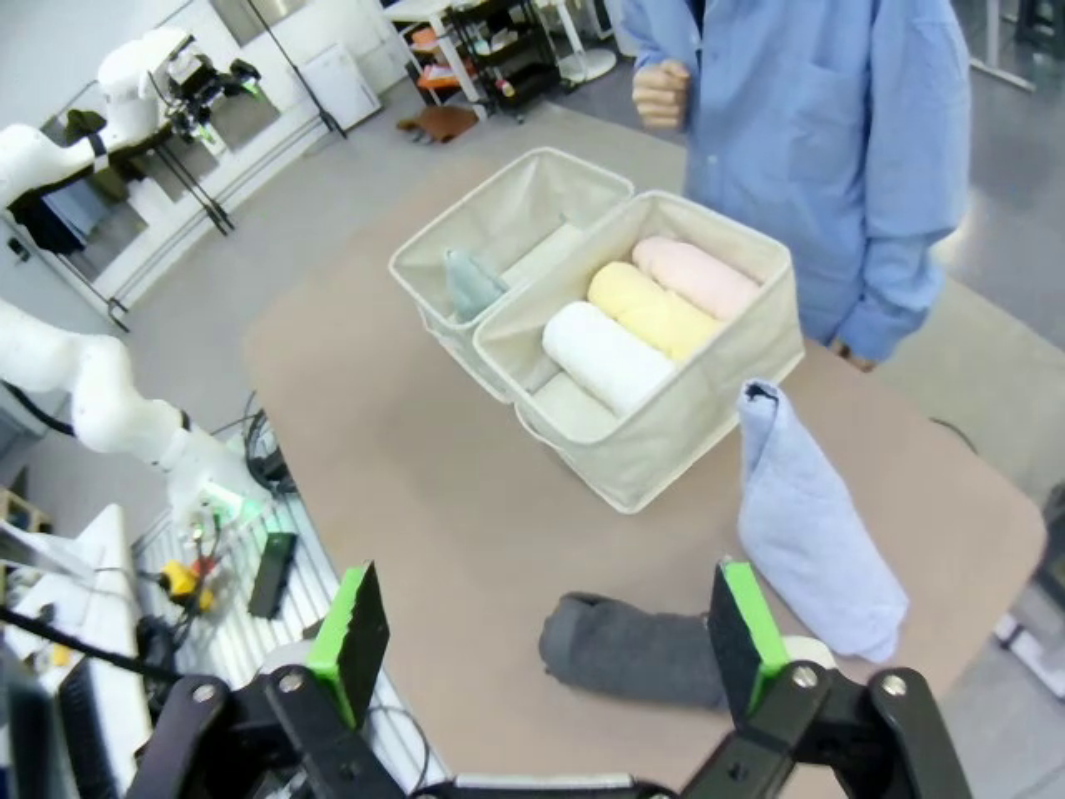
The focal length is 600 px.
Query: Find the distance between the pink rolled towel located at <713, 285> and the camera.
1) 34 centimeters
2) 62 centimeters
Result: 2
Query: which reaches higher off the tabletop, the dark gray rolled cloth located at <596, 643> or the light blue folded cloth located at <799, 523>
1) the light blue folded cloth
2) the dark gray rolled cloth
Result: 1
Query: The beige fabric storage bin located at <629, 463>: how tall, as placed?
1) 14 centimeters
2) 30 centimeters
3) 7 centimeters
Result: 1
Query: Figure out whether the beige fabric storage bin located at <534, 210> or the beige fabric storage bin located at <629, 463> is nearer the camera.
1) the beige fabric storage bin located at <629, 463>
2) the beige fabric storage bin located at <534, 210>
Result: 1
